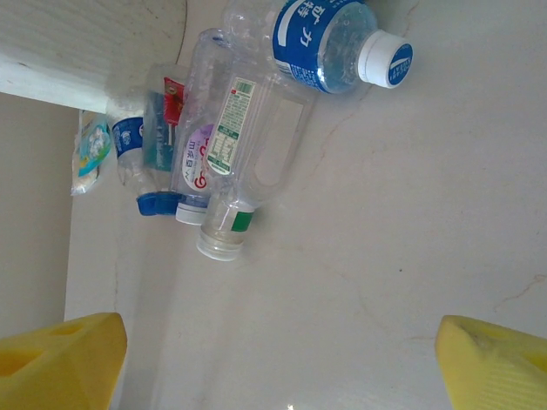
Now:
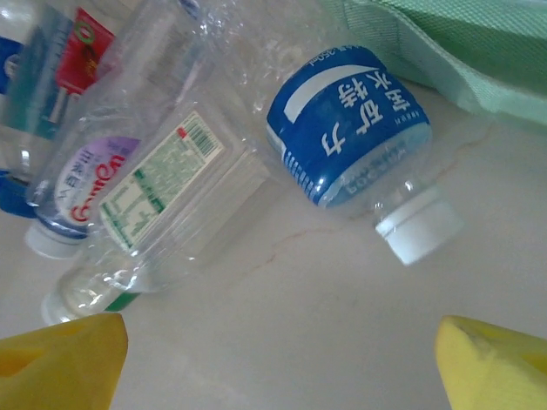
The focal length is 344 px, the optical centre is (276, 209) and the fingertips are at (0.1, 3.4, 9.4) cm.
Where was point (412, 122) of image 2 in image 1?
[344, 3]
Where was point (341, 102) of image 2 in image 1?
[301, 16]
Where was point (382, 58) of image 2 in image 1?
out of view
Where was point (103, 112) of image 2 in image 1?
[193, 117]
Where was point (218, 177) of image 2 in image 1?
[260, 99]
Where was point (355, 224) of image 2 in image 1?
[365, 100]
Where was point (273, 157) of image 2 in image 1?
[289, 77]
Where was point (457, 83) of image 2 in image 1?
out of view
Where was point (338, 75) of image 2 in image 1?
[295, 7]
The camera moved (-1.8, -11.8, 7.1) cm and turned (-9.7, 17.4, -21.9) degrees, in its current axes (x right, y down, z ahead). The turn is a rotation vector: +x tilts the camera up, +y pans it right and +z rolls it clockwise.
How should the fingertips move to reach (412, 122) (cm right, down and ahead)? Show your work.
Same point in image 1: (344, 3)
Lens distortion: small
With the camera's turn undone = (344, 3) rotated by (9.7, -17.4, 21.9) degrees = (331, -46)
Disparity in y = -46 − 122 = -168 px
Pixels from centre = -46 − 209 = -255 px
Depth = (focal length × move down − pixels from centre × move ahead) / disparity = (344 × (-11.8) − (-255) × 7.1) / (-168) = (-4059.2 − (-1810.5)) / (-168) = -2248.7 / (-168) = 13.4 cm
Right of the camera = (x − centre x) × depth / focal length = (412 − 276) × 13.4 / 344 = 5.3 cm
Down from the camera = (y − centre y) × depth / focal length = (122 − 209) × 13.4 / 344 = -3.4 cm
From the fingertips = (right, down, depth) − fingertips = (5.3, -3.4, 13.4) − (0.1, 3.4, 9.4) = (5.2, -6.8, 4.0) cm
Between the fingers? no
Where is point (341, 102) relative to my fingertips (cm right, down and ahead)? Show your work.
Same point in image 1: (301, 16)
Lens distortion: small
With the camera's turn undone = (301, 16) rotated by (9.7, -17.4, 21.9) degrees = (285, -60)
Disparity in y = -60 − 102 = -162 px
Pixels from centre = -60 − 209 = -269 px
Depth = (focal length × move down − pixels from centre × move ahead) / disparity = (344 × (-11.8) − (-269) × 7.1) / (-162) = (-4059.2 − (-1909.9)) / (-162) = -2149.3 / (-162) = 13.3 cm
Right of the camera = (x − centre x) × depth / focal length = (341 − 276) × 13.3 / 344 = 2.5 cm
Down from the camera = (y − centre y) × depth / focal length = (102 − 209) × 13.3 / 344 = -4.1 cm
From the fingertips = (right, down, depth) − fingertips = (2.5, -4.1, 13.3) − (0.1, 3.4, 9.4) = (2.4, -7.5, 3.9) cm
Between the fingers? no
